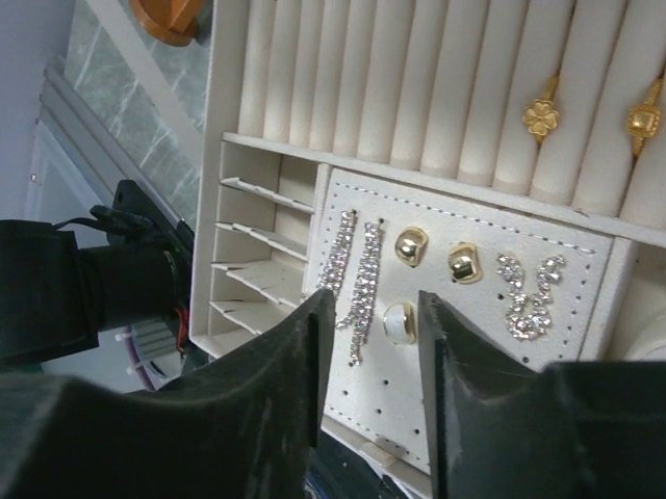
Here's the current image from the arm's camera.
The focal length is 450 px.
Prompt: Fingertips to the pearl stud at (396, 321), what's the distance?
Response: My estimate: 1.3 cm.

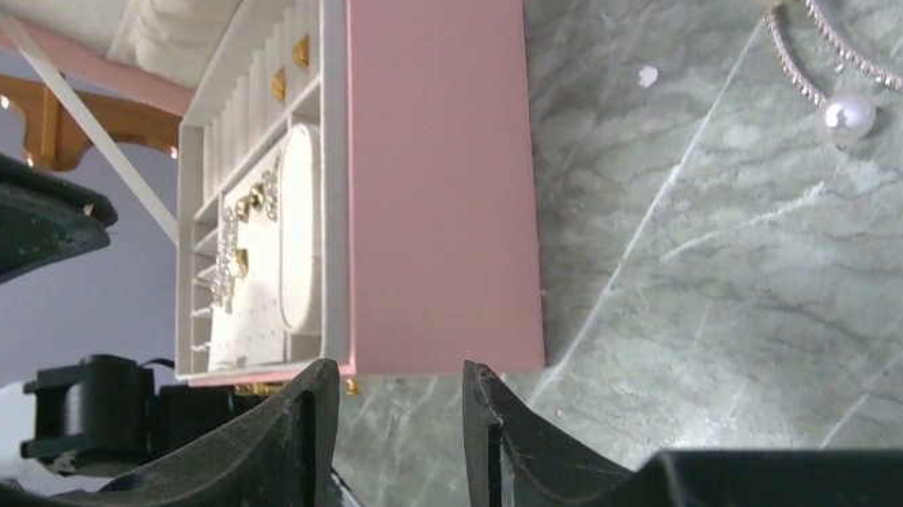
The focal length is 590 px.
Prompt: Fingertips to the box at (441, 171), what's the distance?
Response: My estimate: 8.1 cm.

